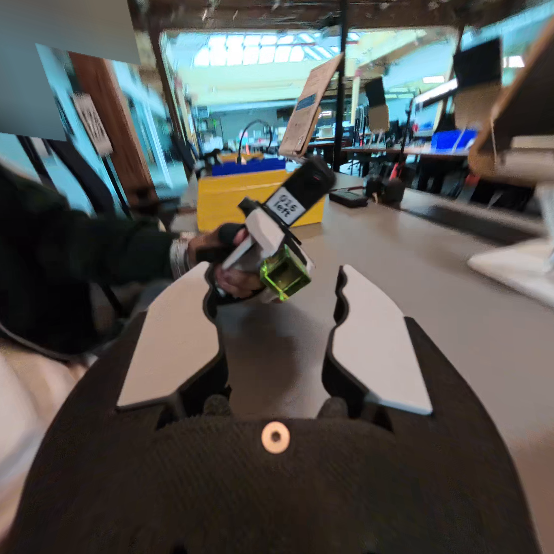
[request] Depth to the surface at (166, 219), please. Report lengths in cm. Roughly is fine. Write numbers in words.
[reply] One hundred two centimetres.
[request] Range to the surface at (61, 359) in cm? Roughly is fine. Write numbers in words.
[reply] Twenty-seven centimetres.
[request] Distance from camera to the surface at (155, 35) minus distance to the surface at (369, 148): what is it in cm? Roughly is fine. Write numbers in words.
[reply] One hundred ninety-two centimetres.
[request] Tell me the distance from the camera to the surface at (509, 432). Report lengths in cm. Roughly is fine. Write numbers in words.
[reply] Sixteen centimetres.
